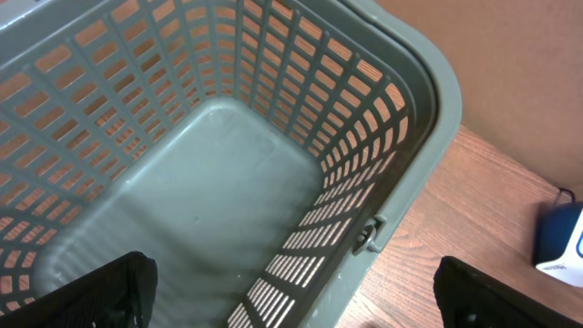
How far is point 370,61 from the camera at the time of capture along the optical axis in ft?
0.826

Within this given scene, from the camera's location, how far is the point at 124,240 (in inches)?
15.53

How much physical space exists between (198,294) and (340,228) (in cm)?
25.8

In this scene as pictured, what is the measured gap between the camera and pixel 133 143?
15.76 inches

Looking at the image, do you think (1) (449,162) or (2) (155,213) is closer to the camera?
(2) (155,213)

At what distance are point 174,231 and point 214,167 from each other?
10.7 centimetres

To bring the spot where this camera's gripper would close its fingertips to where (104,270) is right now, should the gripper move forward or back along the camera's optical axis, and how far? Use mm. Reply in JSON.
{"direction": "back", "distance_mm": 18}

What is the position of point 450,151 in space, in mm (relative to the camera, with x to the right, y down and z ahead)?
(295, -24, 551)

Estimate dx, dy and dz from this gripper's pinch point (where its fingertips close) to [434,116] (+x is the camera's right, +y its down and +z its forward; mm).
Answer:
(104, -69, 118)

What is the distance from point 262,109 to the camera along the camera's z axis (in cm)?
46.2

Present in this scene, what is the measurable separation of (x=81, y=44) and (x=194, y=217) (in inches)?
9.72

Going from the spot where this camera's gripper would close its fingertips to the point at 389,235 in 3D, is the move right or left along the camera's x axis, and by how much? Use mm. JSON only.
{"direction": "right", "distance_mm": 59}

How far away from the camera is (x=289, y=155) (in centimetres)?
46.9

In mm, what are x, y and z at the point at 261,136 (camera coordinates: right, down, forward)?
(-49, -45, 473)

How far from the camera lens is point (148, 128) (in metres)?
0.408

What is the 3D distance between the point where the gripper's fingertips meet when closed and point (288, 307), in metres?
0.144

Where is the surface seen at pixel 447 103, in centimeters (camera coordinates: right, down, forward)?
(11.1, -4.4, 21.1)

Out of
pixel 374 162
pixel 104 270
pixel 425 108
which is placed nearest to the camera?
pixel 104 270

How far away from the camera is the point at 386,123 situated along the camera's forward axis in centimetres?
27.9

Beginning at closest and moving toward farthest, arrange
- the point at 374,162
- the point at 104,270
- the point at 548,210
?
the point at 104,270
the point at 374,162
the point at 548,210

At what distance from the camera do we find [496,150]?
56.8cm

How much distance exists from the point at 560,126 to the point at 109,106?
0.657 meters

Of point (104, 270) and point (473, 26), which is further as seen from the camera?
point (473, 26)

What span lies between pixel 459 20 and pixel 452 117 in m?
0.352

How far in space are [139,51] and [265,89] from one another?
16.7 centimetres

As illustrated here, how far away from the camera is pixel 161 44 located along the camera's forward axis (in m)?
0.323

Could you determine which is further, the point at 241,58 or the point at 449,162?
the point at 449,162
